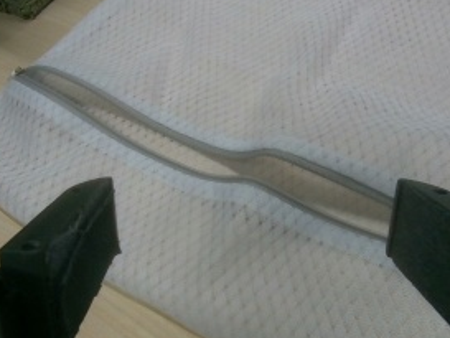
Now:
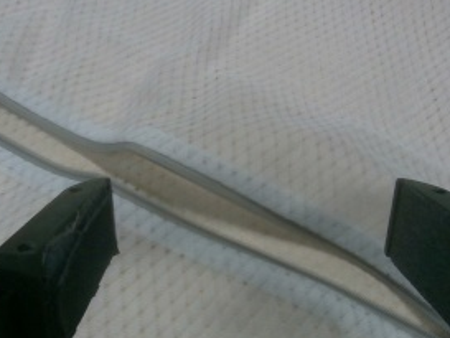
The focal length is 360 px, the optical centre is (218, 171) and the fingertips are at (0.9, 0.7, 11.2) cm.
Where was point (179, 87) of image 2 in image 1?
[297, 101]
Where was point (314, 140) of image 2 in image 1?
[432, 138]
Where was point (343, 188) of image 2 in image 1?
out of view
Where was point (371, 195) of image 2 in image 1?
out of view
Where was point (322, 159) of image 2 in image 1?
[443, 153]
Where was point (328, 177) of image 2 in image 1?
out of view
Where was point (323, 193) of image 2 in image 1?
[449, 182]
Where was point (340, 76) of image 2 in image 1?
[440, 81]
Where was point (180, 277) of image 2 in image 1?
[321, 261]
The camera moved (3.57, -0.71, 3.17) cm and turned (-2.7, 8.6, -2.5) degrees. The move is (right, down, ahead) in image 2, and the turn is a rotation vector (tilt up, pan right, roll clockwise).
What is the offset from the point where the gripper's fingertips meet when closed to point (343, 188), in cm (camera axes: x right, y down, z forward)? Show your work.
Match in image 1: out of view, so can't triangulate
Estimated depth ~ 15.8 cm
Right of the camera = (x - centre x) * depth / focal length = (343 - 218) * 15.8 / 360 = 5.5 cm
Down from the camera = (y - centre y) * depth / focal length = (188 - 171) * 15.8 / 360 = 0.7 cm
Offset = (right, down, depth) - fingertips = (5.5, 0.7, 15.8) - (0.9, 0.7, 11.2) = (4.6, 0.0, 4.6) cm
Is that point where the fingertips would close? no
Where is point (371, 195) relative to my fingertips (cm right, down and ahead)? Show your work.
Match in image 1: out of view, so can't triangulate
Estimated depth ~ 15.7 cm
Right of the camera = (x - centre x) * depth / focal length = (371 - 218) * 15.7 / 360 = 6.7 cm
Down from the camera = (y - centre y) * depth / focal length = (195 - 171) * 15.7 / 360 = 1.0 cm
Offset = (right, down, depth) - fingertips = (6.7, 1.0, 15.7) - (0.9, 0.7, 11.2) = (5.8, 0.3, 4.5) cm
Is that point where the fingertips would close? no
